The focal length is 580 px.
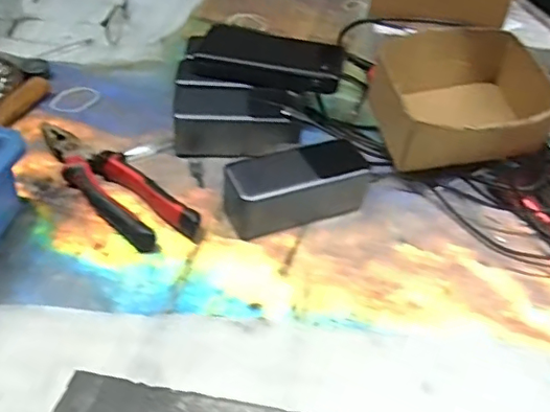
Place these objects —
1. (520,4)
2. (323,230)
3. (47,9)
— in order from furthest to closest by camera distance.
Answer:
(47,9), (520,4), (323,230)

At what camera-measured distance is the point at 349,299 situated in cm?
47.6

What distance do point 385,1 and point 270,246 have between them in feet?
1.018

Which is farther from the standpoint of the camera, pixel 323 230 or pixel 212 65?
pixel 212 65

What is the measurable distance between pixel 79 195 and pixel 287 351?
0.247 metres

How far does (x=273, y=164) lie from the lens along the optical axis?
516 millimetres

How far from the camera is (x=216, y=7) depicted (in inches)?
33.17

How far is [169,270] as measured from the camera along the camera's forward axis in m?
0.486

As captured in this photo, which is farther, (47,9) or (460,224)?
(47,9)

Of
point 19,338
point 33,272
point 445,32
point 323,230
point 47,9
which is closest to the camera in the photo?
point 19,338

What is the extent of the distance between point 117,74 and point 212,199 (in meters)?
0.249

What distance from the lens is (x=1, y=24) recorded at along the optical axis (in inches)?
28.17

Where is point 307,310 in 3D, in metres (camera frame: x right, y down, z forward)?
(0.026, 0.083, 0.463)

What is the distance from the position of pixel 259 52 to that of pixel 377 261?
264 mm

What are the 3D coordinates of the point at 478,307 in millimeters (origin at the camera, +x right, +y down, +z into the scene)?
(168, 84, 481)

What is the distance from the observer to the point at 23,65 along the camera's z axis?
2.202ft

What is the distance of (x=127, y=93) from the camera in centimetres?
67.7

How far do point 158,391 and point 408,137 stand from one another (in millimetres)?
323

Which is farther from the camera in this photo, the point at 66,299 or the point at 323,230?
the point at 323,230

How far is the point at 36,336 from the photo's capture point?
0.424m

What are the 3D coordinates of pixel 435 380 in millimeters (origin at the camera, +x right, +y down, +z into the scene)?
(119, 129, 430)

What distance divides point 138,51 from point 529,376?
0.568 m

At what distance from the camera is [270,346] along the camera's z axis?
0.439 metres
